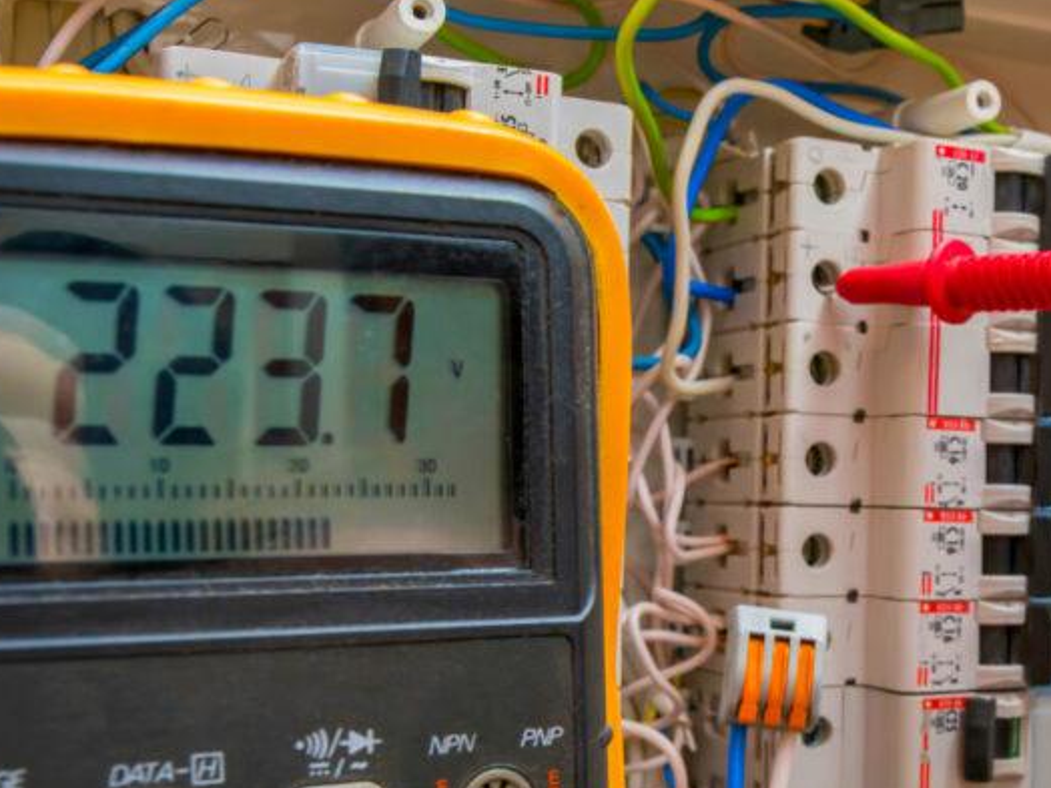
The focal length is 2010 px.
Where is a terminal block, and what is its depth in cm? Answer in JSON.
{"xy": [773, 666], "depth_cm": 36.4}
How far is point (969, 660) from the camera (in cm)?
39.5
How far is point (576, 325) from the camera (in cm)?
29.0
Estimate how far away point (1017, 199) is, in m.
0.40
